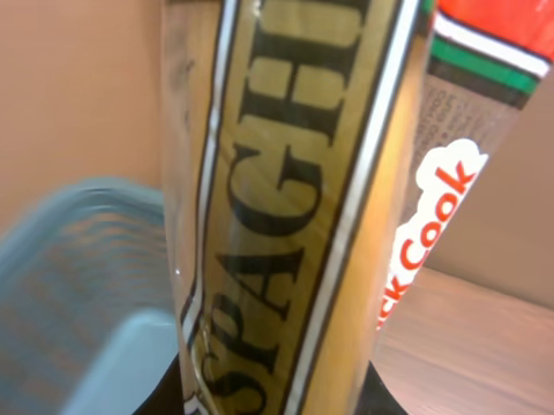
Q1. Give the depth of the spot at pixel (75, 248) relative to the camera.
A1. About 41.9 cm

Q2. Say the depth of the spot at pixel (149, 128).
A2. About 63.4 cm

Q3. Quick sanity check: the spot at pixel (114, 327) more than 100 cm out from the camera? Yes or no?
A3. No

